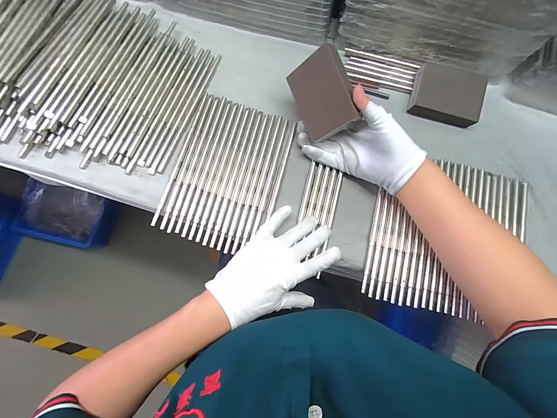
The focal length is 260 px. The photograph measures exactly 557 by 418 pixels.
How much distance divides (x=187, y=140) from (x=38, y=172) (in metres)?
0.211

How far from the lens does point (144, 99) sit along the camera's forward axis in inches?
14.43

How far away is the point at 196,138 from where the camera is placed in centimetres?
37.1

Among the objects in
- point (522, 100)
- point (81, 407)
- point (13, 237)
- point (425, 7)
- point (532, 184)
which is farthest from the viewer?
point (13, 237)

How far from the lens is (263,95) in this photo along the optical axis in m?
0.393

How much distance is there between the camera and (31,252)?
3.202 feet

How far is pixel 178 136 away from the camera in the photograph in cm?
36.9

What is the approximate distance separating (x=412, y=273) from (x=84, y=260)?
116.4 centimetres

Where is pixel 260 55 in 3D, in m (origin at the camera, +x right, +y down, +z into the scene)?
(-0.030, -0.250, 0.413)

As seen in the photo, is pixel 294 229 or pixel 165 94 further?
pixel 165 94

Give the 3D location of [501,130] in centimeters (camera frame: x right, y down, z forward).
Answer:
(34.6, -12.1, 39.9)

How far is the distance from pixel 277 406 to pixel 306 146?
290 millimetres

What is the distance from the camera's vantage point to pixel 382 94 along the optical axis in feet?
1.333

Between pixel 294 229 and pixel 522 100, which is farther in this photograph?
pixel 522 100

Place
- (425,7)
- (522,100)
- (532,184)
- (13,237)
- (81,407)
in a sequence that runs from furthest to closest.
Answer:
1. (13,237)
2. (522,100)
3. (532,184)
4. (425,7)
5. (81,407)

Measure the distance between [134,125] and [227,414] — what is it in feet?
1.181

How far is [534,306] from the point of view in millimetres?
239

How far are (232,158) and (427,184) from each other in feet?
0.824

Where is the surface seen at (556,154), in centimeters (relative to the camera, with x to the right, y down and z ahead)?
(41.3, -8.1, 38.5)

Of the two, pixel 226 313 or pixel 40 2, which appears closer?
pixel 226 313

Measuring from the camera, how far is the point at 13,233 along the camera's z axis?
97.5 cm

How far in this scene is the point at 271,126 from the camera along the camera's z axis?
0.383 m

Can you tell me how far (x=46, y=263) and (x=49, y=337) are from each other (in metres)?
0.286
